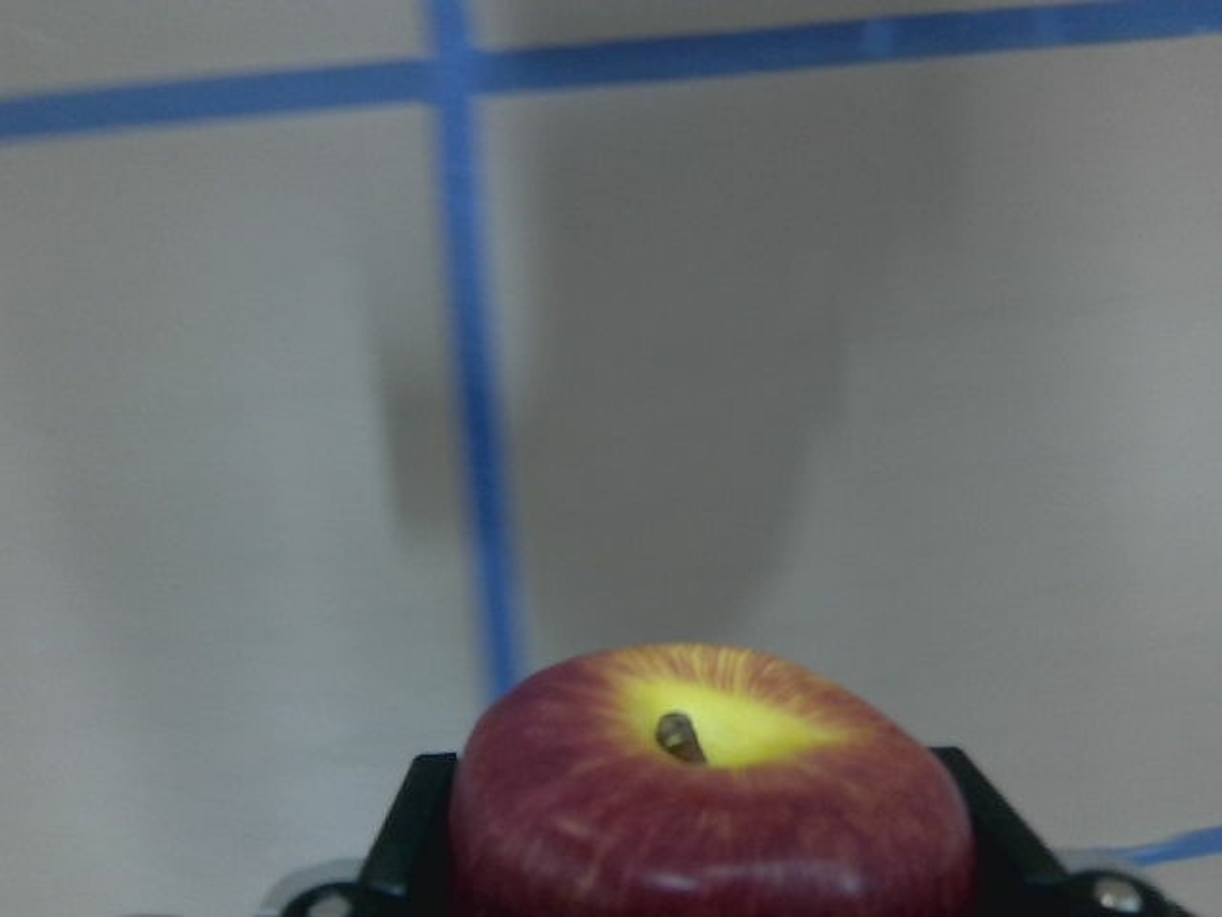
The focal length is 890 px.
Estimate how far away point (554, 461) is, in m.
0.236
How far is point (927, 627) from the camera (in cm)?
26.1
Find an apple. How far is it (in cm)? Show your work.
Location: (669, 778)
Edges: (455, 780), (951, 780)
Size in pixels = 951 - 455 = 496 px
Real size ≈ 7.3 cm
Depth = focal length * real size / size in pixels = 890 * 7.3 / 496 = 13.1 cm
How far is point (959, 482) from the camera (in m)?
0.250
